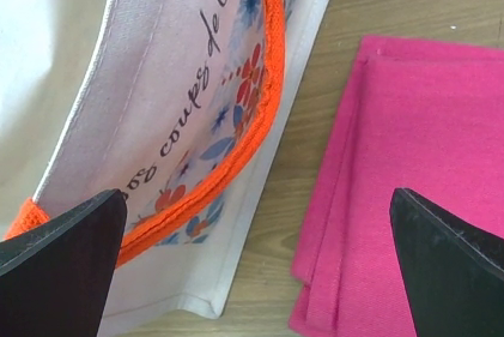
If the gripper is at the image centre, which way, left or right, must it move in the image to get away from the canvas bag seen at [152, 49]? Right.
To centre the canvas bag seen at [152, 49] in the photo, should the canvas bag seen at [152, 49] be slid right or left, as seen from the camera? Right.
